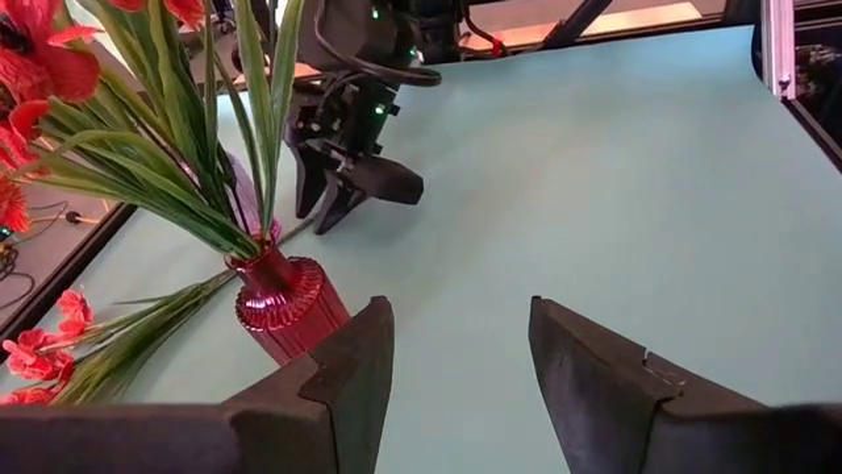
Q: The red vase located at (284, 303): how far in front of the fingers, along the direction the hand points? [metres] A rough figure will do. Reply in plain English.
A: 0.13 m.
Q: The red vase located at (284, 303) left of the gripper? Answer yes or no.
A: Yes
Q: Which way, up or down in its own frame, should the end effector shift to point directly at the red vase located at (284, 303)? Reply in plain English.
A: Shift down.
